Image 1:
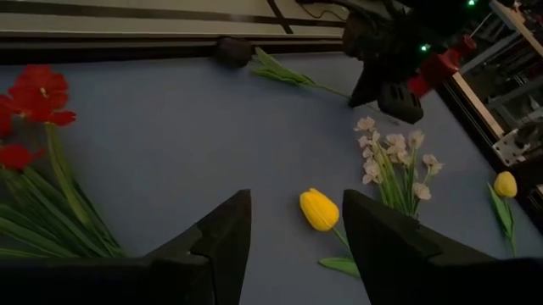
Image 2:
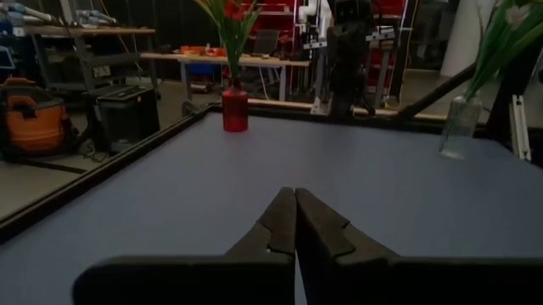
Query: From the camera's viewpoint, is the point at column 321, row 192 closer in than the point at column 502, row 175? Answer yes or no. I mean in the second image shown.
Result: yes
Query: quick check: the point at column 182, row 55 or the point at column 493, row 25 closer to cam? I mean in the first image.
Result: point at column 182, row 55
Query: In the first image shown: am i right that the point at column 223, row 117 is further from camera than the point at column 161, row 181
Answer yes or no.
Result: yes
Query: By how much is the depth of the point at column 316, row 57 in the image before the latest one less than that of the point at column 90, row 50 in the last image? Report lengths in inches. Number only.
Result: 112.3
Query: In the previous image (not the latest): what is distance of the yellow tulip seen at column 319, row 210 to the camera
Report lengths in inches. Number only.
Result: 11.2
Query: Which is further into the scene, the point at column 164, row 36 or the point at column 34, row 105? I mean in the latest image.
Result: point at column 164, row 36
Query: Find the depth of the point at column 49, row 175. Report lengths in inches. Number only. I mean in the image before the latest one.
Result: 8.3
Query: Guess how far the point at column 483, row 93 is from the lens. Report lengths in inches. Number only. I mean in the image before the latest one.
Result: 114.6
